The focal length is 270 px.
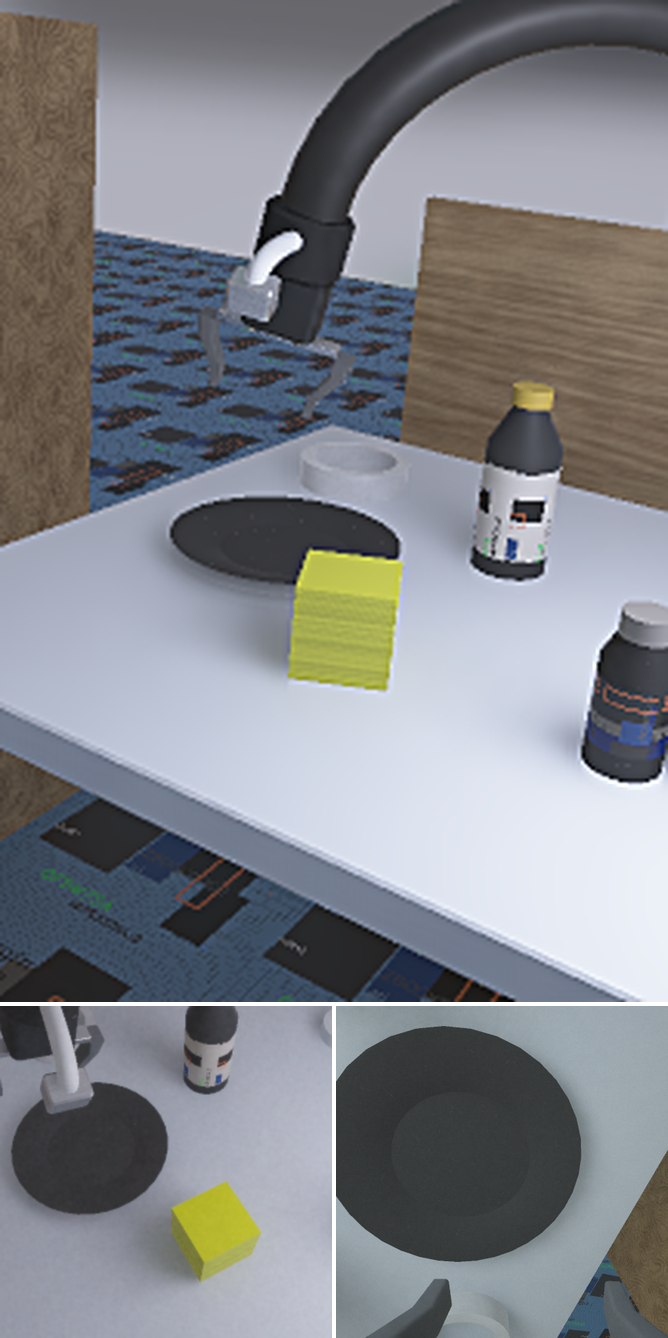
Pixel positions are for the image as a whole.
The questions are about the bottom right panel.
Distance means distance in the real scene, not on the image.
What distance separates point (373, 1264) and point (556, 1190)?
168 mm

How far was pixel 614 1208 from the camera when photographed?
23.7 cm

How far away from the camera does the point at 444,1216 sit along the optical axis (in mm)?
224

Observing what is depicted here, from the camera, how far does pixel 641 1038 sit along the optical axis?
178 millimetres

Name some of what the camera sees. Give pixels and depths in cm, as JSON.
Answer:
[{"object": "plate", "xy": [450, 1143], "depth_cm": 20.1}]

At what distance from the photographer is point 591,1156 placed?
214mm

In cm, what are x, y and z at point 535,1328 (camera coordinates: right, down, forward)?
(3.9, 17.5, 29.7)

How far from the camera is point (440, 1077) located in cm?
17.7

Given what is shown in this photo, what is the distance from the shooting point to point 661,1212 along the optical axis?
623 millimetres

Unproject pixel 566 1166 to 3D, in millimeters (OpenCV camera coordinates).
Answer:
(51, -4, 203)

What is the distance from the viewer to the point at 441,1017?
171 millimetres

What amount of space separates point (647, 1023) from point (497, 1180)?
6.17 inches

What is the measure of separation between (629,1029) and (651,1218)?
1.991ft

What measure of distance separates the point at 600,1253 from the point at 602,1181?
0.271 feet

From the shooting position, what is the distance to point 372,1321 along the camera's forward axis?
0.273 metres
